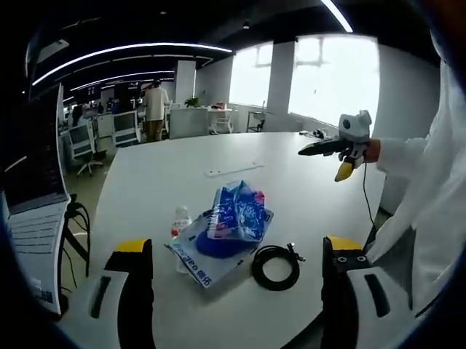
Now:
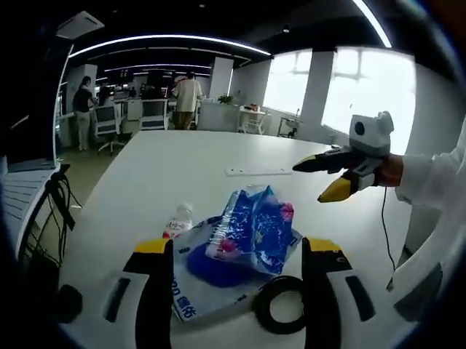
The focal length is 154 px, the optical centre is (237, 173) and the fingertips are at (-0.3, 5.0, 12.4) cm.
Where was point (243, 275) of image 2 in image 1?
[237, 246]
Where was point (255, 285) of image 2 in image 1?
[246, 251]
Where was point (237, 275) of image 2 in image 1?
[232, 247]
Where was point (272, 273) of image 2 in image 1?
[256, 240]
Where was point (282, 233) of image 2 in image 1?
[258, 213]
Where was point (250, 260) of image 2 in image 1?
[239, 234]
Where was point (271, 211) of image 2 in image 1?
[248, 198]
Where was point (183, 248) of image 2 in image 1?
[190, 236]
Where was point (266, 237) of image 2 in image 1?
[247, 217]
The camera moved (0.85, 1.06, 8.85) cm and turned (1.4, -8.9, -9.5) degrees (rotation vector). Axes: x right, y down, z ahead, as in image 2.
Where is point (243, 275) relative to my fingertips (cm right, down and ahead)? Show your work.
In image 1: (237, 246)
Lens distortion: too large to triangulate
Depth ≈ 16.6 cm
Right of the camera ≈ 0.8 cm
Down from the camera ≈ 13.2 cm
Offset = (right, down, depth) − fingertips = (0.8, 13.2, 16.6) − (-0.3, 5.0, 12.4) = (1.1, 8.2, 4.2) cm
Between the fingers? no
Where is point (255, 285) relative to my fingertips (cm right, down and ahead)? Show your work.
In image 1: (246, 251)
Lens distortion: too large to triangulate
Depth ≈ 15.6 cm
Right of the camera ≈ 2.2 cm
Down from the camera ≈ 14.3 cm
Offset = (right, down, depth) − fingertips = (2.2, 14.3, 15.6) − (-0.3, 5.0, 12.4) = (2.5, 9.3, 3.2) cm
Between the fingers? no
